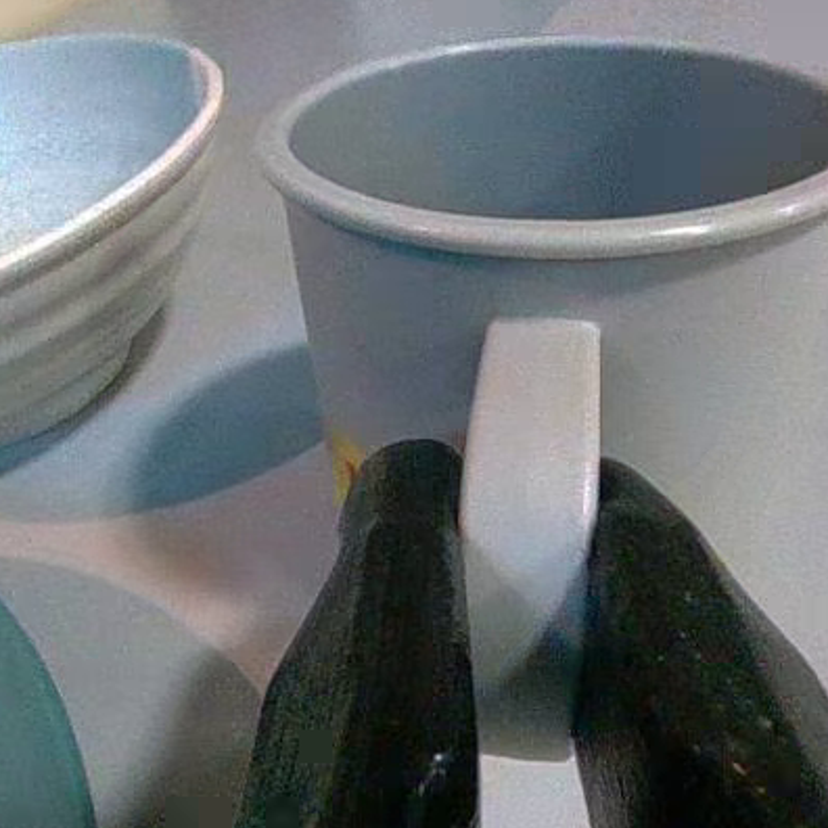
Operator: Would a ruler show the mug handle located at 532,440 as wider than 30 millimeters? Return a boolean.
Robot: False
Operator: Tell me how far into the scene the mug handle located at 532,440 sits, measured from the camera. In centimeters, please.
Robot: 7.9 centimeters
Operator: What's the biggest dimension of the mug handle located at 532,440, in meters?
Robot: 0.045 meters
